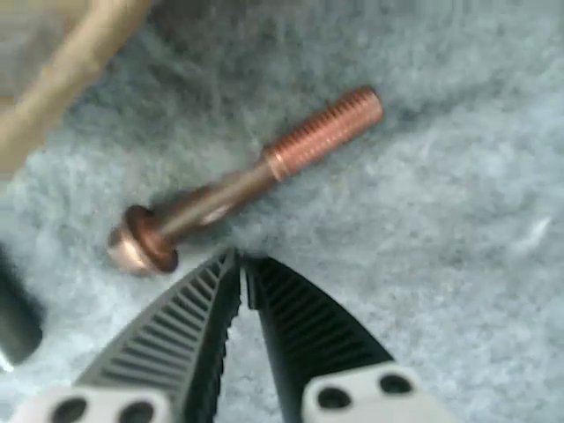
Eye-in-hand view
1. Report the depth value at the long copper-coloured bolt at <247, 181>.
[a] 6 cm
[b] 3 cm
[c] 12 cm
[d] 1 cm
c
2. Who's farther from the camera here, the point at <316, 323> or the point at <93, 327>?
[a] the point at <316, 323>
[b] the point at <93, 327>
b
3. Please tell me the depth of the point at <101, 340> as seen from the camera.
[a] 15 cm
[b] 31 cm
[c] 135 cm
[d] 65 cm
a
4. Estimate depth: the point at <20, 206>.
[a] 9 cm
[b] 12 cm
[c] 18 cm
b
